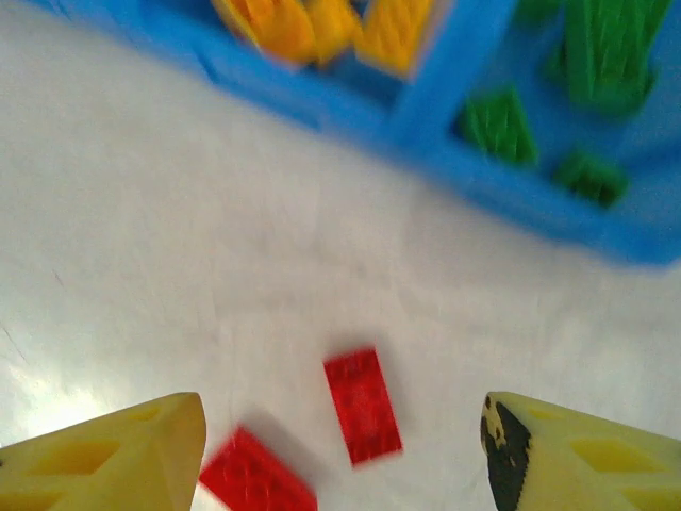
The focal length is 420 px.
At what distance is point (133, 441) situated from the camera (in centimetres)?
6.8

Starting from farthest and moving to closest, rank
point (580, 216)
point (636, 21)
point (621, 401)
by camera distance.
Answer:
point (621, 401) → point (636, 21) → point (580, 216)

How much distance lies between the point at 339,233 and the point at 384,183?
0.139 feet

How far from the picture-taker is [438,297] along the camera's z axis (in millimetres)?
263

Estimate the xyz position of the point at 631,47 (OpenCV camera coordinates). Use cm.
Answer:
(16.7, -11.8, 23.4)

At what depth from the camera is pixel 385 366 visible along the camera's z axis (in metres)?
0.258

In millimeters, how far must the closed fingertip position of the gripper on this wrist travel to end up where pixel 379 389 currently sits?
151

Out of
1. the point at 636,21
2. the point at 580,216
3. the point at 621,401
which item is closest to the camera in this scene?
the point at 580,216

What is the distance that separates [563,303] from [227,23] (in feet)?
0.861

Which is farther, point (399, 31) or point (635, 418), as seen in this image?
point (635, 418)

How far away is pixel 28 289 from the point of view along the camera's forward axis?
241mm

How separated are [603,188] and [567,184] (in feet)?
0.069

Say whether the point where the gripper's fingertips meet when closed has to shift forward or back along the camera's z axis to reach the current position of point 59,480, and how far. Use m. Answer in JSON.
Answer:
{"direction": "back", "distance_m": 0.034}

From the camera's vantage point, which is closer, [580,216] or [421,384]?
[580,216]

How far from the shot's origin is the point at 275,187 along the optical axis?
25.6 cm

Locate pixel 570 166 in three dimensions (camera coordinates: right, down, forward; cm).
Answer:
(14.4, -5.5, 25.4)

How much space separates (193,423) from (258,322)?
166 mm

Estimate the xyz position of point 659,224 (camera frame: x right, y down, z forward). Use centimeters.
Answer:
(16.6, -1.7, 21.2)

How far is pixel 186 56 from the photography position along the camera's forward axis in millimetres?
214

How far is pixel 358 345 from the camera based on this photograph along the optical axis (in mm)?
257

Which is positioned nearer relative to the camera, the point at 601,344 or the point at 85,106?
the point at 85,106

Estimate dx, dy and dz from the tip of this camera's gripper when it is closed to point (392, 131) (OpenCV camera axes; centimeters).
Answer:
(2.4, -9.3, 9.9)

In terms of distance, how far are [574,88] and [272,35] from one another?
0.177 metres

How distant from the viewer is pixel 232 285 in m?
0.252

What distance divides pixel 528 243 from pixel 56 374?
0.298m

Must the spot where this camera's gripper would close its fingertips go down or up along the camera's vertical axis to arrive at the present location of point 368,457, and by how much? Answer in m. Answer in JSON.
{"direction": "down", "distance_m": 0.078}

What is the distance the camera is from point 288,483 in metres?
0.229
